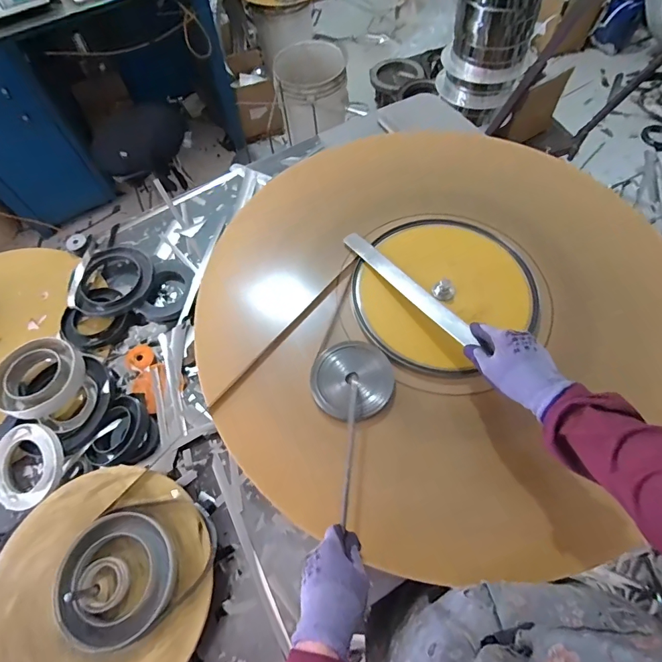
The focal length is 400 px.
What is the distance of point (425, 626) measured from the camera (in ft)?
1.564

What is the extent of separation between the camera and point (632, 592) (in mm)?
1111

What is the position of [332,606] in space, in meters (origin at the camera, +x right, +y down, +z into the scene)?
(0.002, 0.261, 0.377)

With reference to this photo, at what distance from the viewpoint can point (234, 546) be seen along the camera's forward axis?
1.878 ft

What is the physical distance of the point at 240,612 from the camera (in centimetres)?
53.4

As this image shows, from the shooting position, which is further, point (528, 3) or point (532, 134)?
point (532, 134)

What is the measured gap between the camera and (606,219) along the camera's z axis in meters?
0.720

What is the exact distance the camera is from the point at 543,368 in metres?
0.460

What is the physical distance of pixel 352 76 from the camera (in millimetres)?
2278

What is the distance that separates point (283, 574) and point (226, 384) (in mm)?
282

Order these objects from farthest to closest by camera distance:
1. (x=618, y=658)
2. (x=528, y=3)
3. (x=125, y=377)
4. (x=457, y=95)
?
(x=457, y=95) → (x=528, y=3) → (x=125, y=377) → (x=618, y=658)

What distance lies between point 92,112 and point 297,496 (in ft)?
7.529

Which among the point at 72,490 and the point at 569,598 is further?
the point at 72,490

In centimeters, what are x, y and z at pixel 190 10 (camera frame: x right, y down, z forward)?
(-52.0, -118.8, 147.1)

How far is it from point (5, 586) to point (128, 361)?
339 mm

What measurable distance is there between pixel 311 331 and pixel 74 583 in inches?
17.89

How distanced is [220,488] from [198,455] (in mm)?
64

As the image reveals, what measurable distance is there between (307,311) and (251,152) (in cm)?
172.6

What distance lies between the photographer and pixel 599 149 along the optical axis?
1.946 meters

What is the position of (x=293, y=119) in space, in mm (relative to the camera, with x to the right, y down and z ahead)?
(-170, -948, 1779)

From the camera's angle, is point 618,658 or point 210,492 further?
point 210,492

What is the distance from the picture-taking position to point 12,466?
0.628m

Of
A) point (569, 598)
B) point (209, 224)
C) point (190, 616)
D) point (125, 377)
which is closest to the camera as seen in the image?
point (569, 598)
